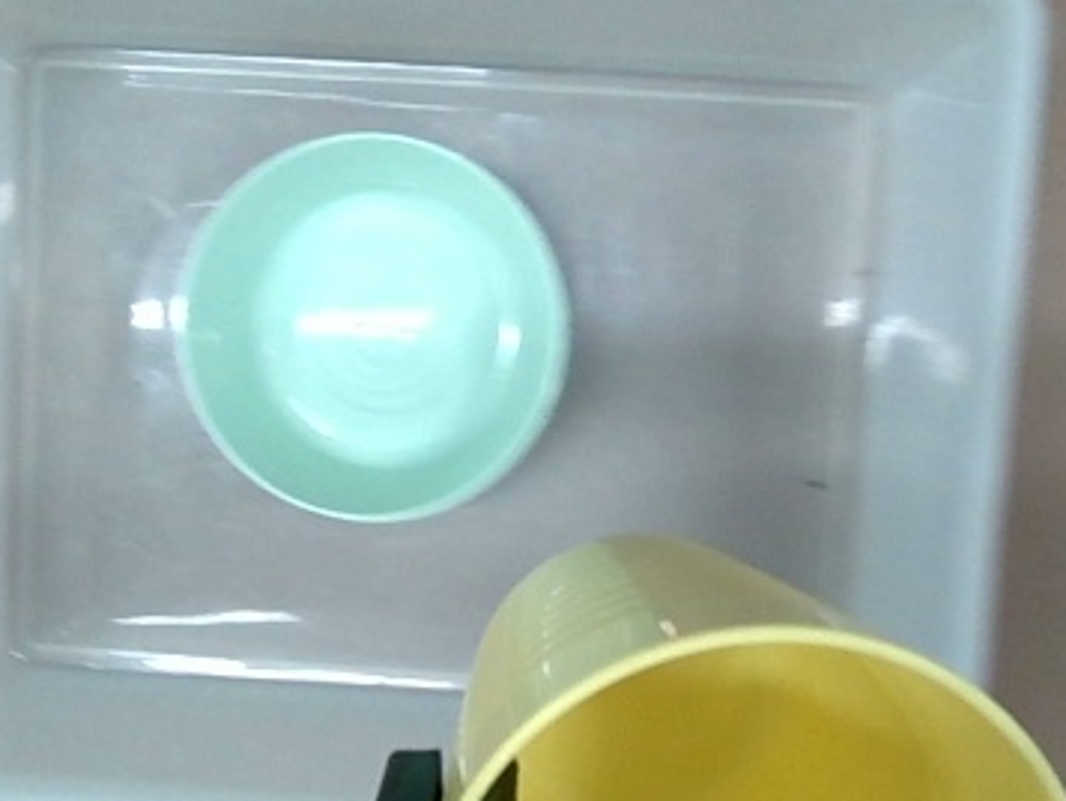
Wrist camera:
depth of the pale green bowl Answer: 40.6 cm
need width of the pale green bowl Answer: 13.2 cm
